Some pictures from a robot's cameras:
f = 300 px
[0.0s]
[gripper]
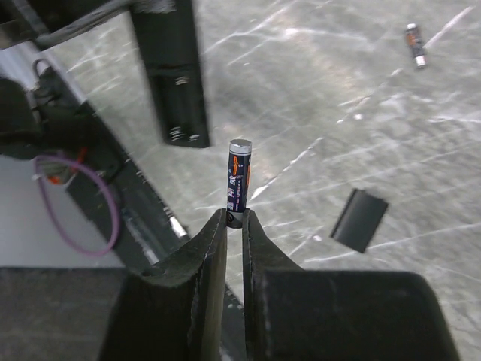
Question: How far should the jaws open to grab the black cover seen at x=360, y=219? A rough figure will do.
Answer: 0.04 meters

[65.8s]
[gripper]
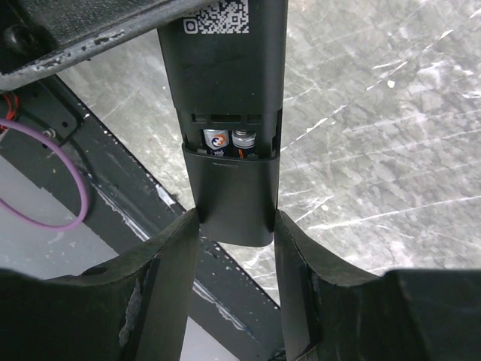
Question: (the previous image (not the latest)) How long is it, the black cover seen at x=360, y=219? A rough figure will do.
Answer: 0.06 meters

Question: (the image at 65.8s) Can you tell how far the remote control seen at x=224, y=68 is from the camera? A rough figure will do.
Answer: 0.09 meters

